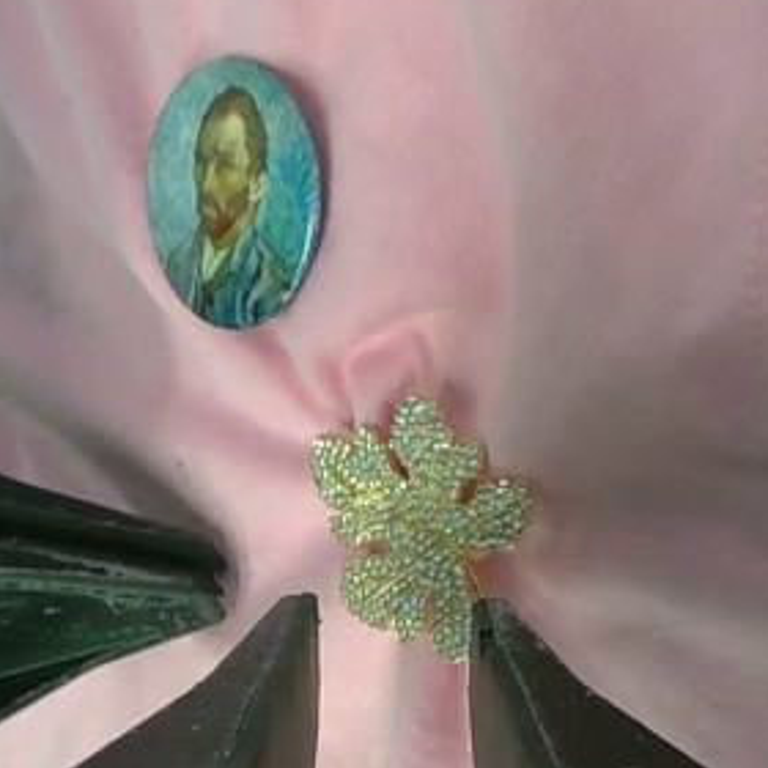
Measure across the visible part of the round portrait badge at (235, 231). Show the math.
Real size ~ 4.4 cm
Endpoints: (235, 58), (235, 327)
Size in the image = 327 - 58 = 269 px
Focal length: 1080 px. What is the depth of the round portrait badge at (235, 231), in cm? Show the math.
Depth = focal length * real size / size in the image = 1080 * 4.4 / 269 = 17.7 cm
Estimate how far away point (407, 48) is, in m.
0.153
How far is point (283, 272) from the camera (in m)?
0.177
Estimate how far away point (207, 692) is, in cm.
10.6
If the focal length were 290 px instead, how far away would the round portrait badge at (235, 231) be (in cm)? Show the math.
Depth = focal length * real size / size in the image = 290 * 4.4 / 269 = 4.7 cm
